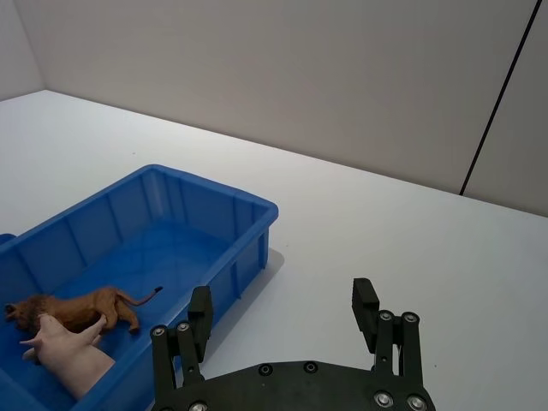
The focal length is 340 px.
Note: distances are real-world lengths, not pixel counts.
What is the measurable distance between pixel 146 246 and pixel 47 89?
706 mm

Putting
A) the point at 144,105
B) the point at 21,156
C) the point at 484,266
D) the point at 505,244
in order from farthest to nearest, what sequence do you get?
the point at 144,105 → the point at 21,156 → the point at 505,244 → the point at 484,266

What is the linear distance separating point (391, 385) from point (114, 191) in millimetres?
331

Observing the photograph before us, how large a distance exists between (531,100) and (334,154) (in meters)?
0.26

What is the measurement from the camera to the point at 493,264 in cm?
37.3

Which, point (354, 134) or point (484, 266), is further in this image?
point (354, 134)

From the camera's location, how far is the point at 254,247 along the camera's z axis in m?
0.33

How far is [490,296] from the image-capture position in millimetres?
338

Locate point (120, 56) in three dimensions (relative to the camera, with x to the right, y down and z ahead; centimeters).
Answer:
(-30.0, -29.4, 65.9)

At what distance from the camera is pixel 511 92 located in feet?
1.29

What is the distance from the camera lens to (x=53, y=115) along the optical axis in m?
0.69

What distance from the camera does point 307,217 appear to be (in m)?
0.44

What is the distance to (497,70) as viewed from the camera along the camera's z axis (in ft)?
1.28

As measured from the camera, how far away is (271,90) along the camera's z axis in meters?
0.55

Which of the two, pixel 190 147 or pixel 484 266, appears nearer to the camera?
pixel 484 266

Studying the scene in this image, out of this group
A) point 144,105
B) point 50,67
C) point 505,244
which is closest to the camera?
point 505,244

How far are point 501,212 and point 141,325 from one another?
457 mm

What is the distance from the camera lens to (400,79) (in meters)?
0.45

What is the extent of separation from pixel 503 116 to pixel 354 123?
187mm

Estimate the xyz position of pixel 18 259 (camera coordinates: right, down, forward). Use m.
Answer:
(-0.218, 0.046, 0.287)

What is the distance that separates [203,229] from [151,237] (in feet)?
0.20

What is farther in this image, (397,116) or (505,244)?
(397,116)

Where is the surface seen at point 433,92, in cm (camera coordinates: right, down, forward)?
(20.9, -14.7, 43.4)
